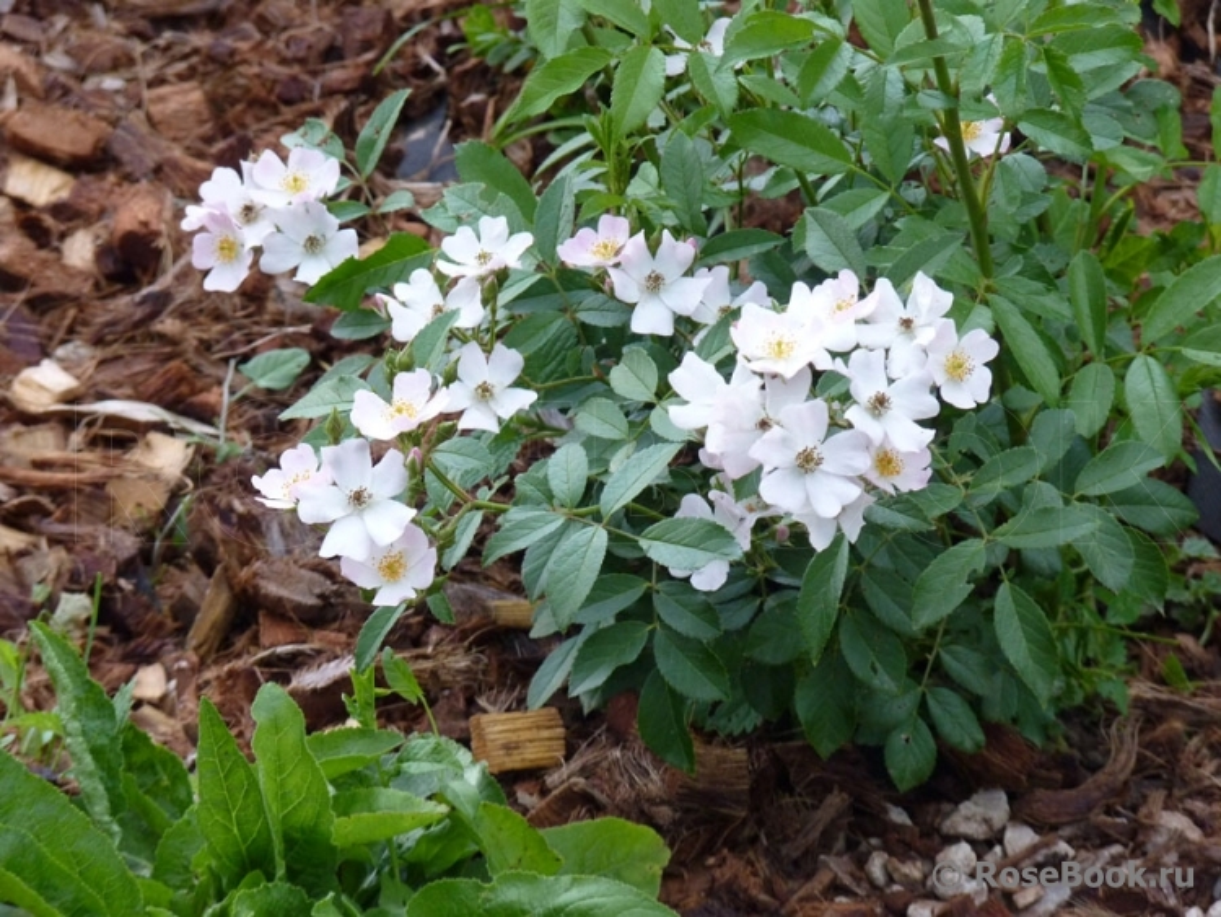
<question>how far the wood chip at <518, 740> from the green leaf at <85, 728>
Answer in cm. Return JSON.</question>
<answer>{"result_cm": 21.2}</answer>
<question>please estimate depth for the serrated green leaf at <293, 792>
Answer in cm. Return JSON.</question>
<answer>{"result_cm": 83.1}</answer>
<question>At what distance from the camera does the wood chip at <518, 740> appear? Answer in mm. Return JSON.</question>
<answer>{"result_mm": 1005}</answer>
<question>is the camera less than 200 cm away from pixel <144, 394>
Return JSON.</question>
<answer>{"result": true}</answer>
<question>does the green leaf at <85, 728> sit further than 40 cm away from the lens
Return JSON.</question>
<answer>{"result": true}</answer>
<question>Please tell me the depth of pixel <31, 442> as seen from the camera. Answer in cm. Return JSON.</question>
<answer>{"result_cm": 121.5}</answer>
